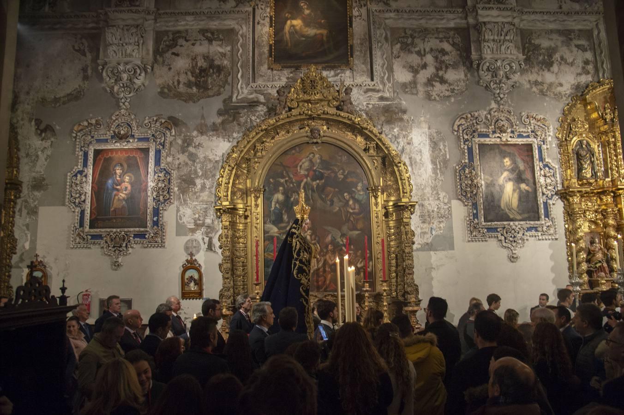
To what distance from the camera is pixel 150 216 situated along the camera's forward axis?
12984 mm

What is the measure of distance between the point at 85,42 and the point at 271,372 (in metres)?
13.3

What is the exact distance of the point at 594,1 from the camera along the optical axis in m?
14.3

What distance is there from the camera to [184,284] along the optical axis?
1263 centimetres

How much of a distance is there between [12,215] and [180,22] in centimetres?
620

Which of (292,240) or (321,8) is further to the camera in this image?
(321,8)

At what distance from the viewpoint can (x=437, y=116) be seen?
13555 mm

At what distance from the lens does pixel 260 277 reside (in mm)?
12602

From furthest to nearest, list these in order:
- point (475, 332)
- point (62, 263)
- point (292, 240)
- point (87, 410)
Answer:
point (62, 263) → point (292, 240) → point (475, 332) → point (87, 410)

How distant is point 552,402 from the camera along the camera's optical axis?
4.50m

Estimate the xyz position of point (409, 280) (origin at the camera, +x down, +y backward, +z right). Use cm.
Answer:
(165, -1241, 220)

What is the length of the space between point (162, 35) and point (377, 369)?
12172mm

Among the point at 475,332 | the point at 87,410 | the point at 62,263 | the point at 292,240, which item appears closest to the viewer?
the point at 87,410

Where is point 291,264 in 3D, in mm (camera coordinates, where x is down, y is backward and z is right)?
(664, -6332, -237)

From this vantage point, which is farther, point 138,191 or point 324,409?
point 138,191

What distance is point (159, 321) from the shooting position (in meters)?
5.79

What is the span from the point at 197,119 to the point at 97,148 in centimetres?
249

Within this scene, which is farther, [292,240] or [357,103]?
[357,103]

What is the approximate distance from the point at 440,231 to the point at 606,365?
353 inches

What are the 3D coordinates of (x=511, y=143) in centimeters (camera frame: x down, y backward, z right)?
(-158, -1345, 490)

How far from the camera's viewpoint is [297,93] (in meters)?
13.1

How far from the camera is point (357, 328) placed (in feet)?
13.1

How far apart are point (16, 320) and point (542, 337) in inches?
164
